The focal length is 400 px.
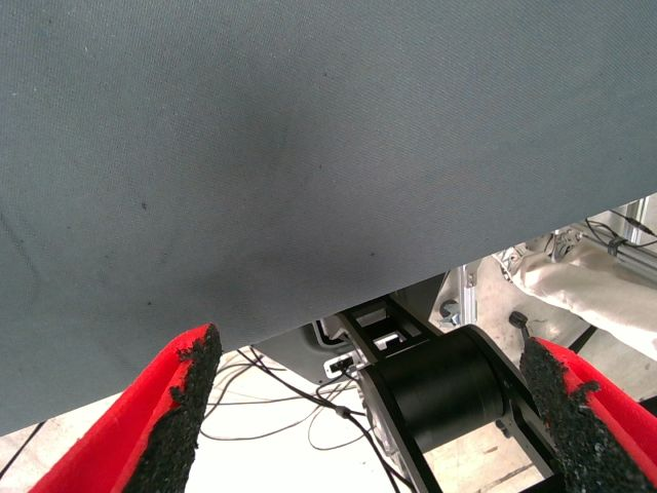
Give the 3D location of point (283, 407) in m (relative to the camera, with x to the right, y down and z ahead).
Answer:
(-0.181, 0.549, 1.395)

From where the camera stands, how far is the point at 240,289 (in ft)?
0.627

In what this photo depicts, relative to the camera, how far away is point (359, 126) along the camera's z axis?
17.6cm

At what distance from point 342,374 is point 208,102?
36.85 inches

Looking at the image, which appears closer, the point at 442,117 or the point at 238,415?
the point at 442,117

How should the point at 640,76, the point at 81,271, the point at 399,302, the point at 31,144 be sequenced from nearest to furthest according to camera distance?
the point at 31,144
the point at 81,271
the point at 640,76
the point at 399,302

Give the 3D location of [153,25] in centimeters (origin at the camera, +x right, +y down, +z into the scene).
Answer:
(-6.4, -7.9, 13.8)

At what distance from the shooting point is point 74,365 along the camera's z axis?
182 millimetres

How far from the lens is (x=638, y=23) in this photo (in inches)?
7.61

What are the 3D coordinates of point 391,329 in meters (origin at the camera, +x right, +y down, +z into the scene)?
(0.109, 0.153, 0.776)

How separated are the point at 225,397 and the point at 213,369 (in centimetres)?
134.6

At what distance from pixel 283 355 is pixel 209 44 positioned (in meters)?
0.888

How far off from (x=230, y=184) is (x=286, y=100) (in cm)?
4.2

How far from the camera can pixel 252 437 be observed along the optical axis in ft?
4.627

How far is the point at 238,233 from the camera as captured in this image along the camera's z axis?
18.0 cm

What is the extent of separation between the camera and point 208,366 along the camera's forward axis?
0.286 ft

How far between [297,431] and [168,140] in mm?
1489

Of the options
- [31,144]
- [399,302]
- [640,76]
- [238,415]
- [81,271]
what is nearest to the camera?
[31,144]

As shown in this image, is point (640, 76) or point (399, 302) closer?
point (640, 76)

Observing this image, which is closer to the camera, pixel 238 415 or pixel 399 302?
pixel 399 302

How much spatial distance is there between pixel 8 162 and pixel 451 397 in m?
0.462

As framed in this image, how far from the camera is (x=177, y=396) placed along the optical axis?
0.235 ft

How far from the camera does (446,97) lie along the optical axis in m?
0.181
